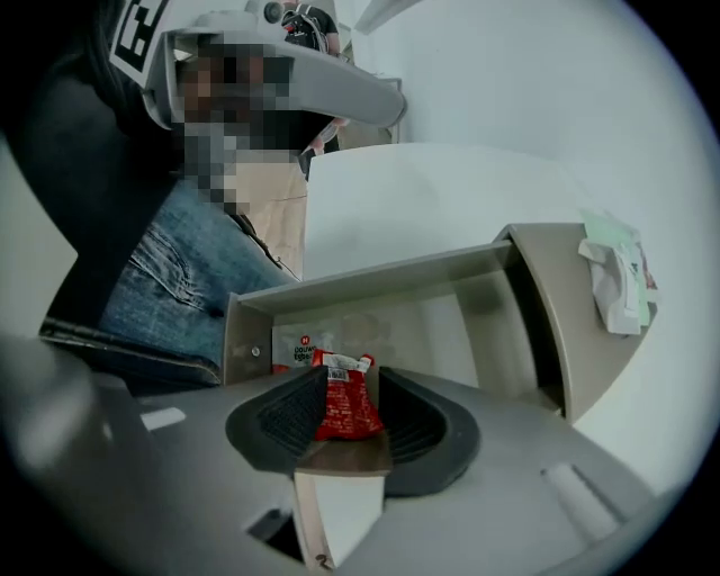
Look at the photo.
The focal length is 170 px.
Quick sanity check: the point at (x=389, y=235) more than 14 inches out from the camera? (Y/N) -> N
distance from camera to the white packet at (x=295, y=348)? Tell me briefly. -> Somewhere near 5.3 inches.
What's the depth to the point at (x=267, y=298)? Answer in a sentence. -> That's 4.3 inches.
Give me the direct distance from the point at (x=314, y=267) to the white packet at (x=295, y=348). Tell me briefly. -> 3.1 inches
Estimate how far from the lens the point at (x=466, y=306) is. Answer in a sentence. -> The point at (x=466, y=306) sits about 5.0 inches away.
